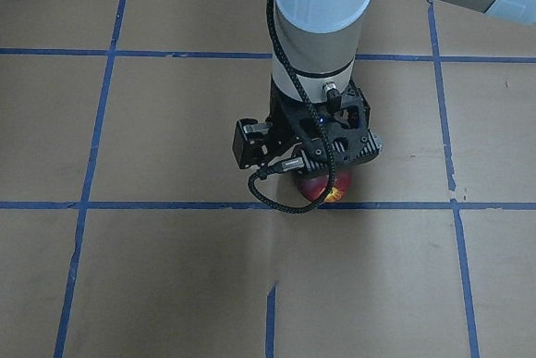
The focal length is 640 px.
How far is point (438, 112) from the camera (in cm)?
93.7
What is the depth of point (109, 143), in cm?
89.3
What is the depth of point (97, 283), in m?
0.795
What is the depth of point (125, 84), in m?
0.938
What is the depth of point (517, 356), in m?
0.773
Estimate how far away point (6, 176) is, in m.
0.861
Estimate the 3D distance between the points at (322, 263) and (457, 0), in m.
0.400
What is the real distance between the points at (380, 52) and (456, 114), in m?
0.151
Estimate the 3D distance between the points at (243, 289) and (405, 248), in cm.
21.2
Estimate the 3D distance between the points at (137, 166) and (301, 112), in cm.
36.1
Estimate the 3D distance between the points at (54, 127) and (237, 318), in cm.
37.5
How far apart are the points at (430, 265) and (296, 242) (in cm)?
17.4
